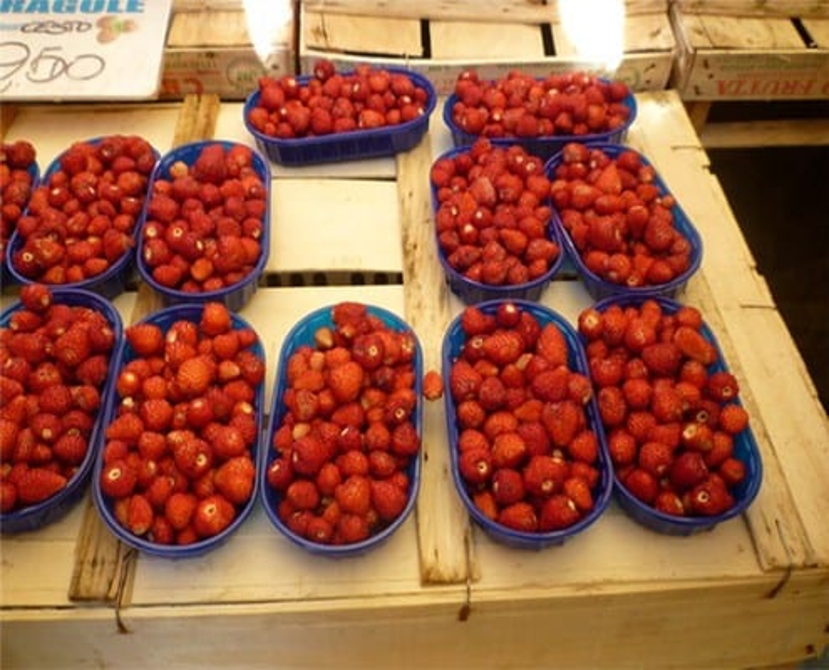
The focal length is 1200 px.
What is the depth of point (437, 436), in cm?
80.4
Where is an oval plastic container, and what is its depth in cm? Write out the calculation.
Location: (109, 414)
Endpoints: (159, 555), (193, 304)
Size in the image = √((193 − 159)² + (555 − 304)²) = 253 px
Physical size ≈ 17.5 cm
Distance = focal length × physical size ÷ size in the image = 1200 × 17.5 ÷ 253 = 83.0 cm
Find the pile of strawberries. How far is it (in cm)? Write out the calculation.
Location: (345, 429)
Endpoints: (327, 543), (365, 307)
Size in the image = √((365 − 327)² + (543 − 307)²) = 239 px
Physical size ≈ 15.0 cm
Distance = focal length × physical size ÷ size in the image = 1200 × 15.0 ÷ 239 = 75.3 cm
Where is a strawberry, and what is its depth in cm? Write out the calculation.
Location: (39, 484)
Endpoints: (17, 493), (66, 478)
Size in the image = √((66 − 17)² + (493 − 478)²) = 51 px
Physical size ≈ 3.1 cm
Distance = focal length × physical size ÷ size in the image = 1200 × 3.1 ÷ 51 = 72.9 cm
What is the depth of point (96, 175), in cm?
92.5
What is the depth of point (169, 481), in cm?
73.5
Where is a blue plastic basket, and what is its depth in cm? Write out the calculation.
Location: (280, 412)
Endpoints: (330, 305), (330, 556)
Size in the image = 556 − 305 = 251 px
Physical size ≈ 17.5 cm
Distance = focal length × physical size ÷ size in the image = 1200 × 17.5 ÷ 251 = 83.7 cm
